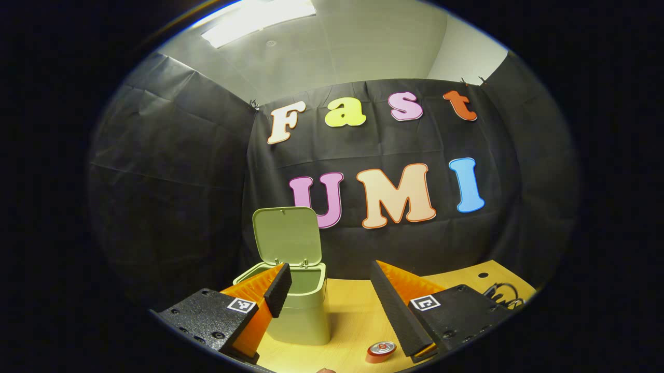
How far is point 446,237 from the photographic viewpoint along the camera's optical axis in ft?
1.927

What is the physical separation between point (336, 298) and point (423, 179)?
69.0 centimetres

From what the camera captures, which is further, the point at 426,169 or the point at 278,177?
the point at 278,177

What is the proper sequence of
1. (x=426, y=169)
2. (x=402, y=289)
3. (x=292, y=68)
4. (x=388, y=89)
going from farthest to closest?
(x=292, y=68) → (x=388, y=89) → (x=426, y=169) → (x=402, y=289)

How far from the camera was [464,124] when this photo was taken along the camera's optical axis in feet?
1.892

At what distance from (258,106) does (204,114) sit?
53.4cm

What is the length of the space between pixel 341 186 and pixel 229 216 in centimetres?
64.1

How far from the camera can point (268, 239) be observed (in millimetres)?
427

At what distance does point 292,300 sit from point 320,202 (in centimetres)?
59.4

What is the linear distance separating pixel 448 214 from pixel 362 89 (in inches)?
35.00

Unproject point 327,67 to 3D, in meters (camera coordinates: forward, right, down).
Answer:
(1.526, -0.049, -1.724)

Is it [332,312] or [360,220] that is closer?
[332,312]

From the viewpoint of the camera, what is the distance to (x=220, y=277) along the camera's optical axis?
23.88 inches

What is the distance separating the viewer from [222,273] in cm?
63.2

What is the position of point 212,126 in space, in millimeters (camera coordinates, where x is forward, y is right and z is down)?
(659, -636, -387)

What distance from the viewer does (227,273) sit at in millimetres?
671

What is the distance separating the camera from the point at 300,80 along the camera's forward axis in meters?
1.633

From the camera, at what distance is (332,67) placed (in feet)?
4.978

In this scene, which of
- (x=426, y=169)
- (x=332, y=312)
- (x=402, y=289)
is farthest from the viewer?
(x=426, y=169)

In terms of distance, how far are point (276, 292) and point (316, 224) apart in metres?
0.324

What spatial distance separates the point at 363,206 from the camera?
2.396 ft

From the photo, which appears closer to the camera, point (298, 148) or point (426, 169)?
point (426, 169)

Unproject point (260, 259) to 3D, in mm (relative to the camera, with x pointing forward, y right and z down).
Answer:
(878, -440, 495)
